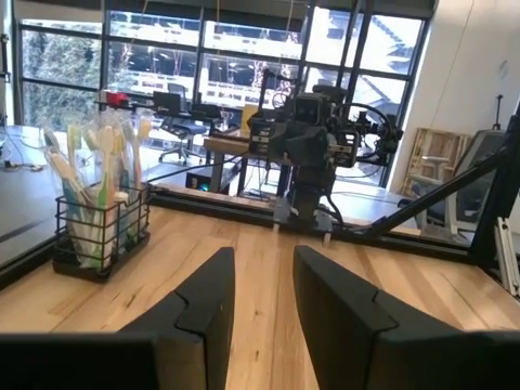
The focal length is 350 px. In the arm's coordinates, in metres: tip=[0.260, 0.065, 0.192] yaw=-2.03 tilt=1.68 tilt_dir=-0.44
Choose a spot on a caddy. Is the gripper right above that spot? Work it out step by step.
Caddy: at (99, 233)
Where the gripper would land: below the picture
Gap right in the picture ≈ -0.169 m
Gap up in the picture ≈ 0.319 m
Picture right, in the arm's axes = (cos(yaw), sin(yaw)) = (cos(-2.03), sin(-2.03)) = (-0.443, -0.896)
Picture up, in the arm's axes = (-sin(yaw), cos(yaw)) = (0.896, -0.443)
Move = gap right * picture right + gap up * picture up = -0.169 * (-0.443, -0.896) + 0.319 * (0.896, -0.443) = (0.361, 0.010) m
Goal = tip + move = (0.260, 0.065) + (0.361, 0.010) = (0.621, 0.075) m
Distance to move = sqrt(0.361^2 + 0.010^2) = 0.361 m
Lined up (within 0.02 m)? 0.361 >= 0.02, so no
